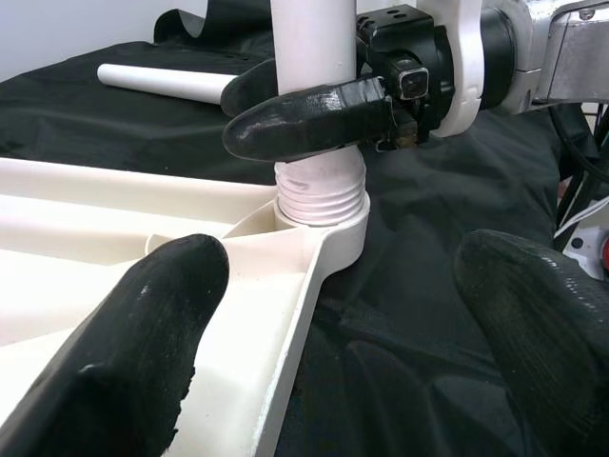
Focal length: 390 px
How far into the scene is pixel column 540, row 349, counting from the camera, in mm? Maybe 68 mm.
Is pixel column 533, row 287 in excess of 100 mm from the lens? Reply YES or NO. NO.
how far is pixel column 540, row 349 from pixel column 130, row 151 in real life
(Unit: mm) Approximately 341 mm.
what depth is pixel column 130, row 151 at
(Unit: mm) Around 332 mm.
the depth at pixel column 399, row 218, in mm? That's 262 mm.
